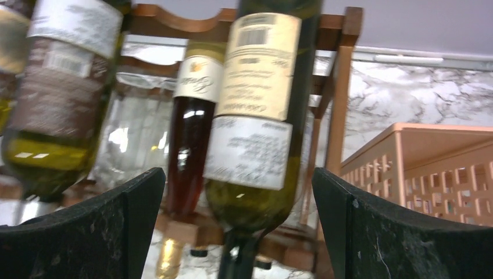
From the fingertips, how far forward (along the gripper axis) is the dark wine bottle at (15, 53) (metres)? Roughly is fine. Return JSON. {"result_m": 0.14}
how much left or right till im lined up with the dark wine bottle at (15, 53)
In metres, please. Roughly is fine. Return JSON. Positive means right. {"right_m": -0.22}
